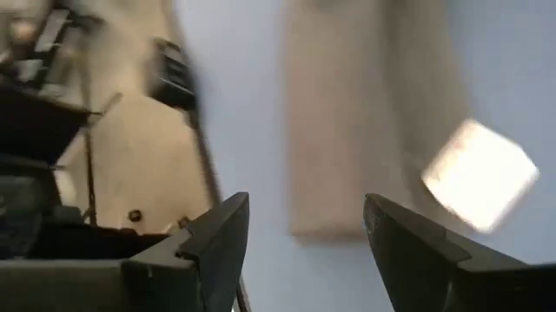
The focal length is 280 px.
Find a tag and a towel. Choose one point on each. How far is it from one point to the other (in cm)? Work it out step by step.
Tag: pixel (479, 174), depth ≈ 16.6 cm
Towel: pixel (348, 113), depth ≈ 21.9 cm
Gap across the image ≈ 7.9 cm
Depth gap = 21.9 - 16.6 = 5.3 cm
Total distance = √(gap across the image² + depth gap²) = √(7.9² + 5.3²) = 9.5 cm
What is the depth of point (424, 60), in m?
0.20
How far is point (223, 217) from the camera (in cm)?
8.1
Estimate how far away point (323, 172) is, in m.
0.22
